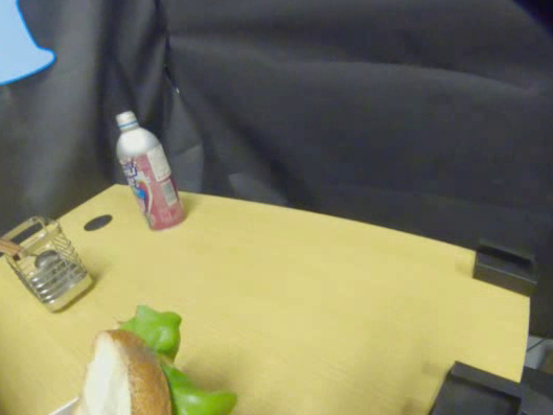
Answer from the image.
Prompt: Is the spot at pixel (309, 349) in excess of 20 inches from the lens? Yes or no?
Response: no

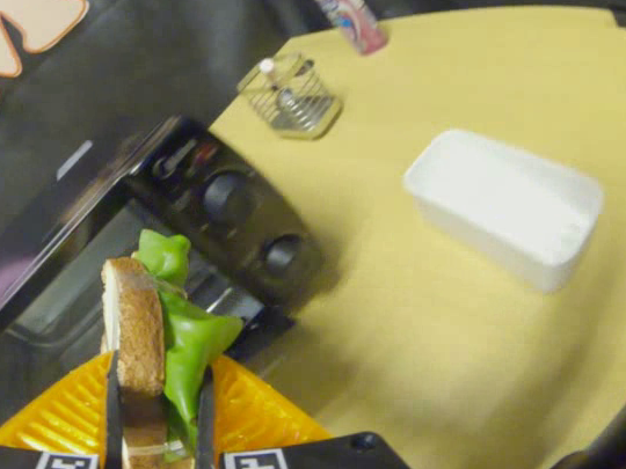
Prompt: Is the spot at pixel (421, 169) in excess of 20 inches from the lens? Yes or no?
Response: no

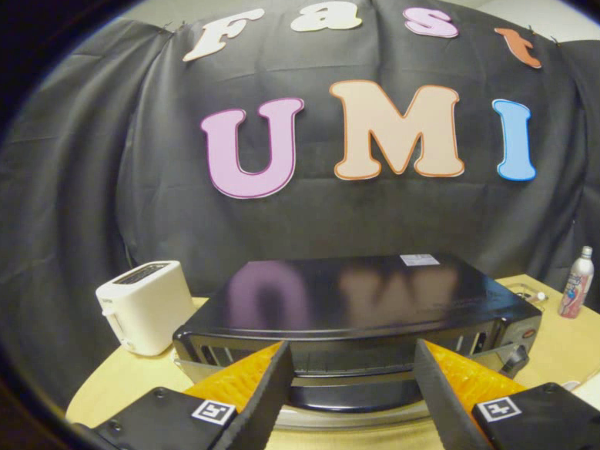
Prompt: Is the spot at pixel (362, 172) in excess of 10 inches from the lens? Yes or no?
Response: yes

